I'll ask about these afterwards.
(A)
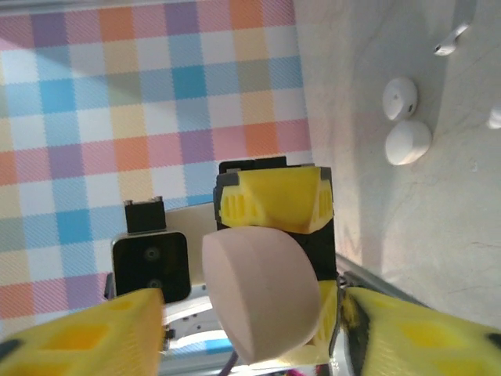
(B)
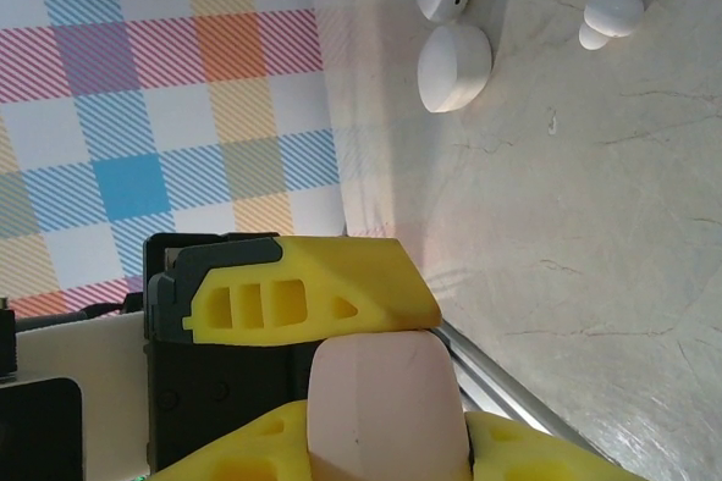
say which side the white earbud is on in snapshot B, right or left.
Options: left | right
right
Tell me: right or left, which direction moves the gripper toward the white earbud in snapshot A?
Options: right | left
right
